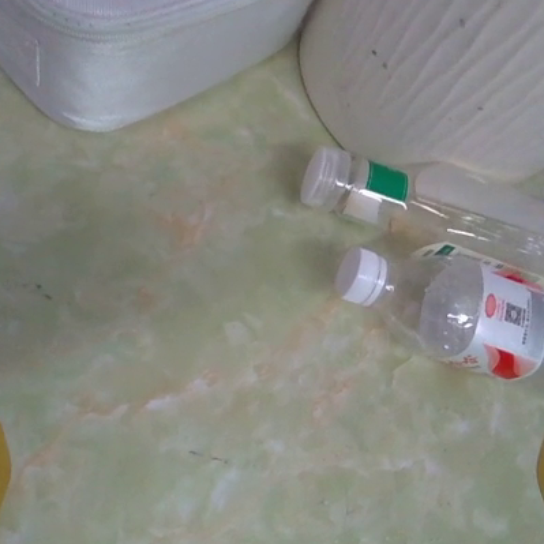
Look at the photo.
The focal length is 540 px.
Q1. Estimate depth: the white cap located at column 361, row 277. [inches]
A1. 12 inches.

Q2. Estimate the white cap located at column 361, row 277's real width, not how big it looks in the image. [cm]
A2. 3 centimetres.

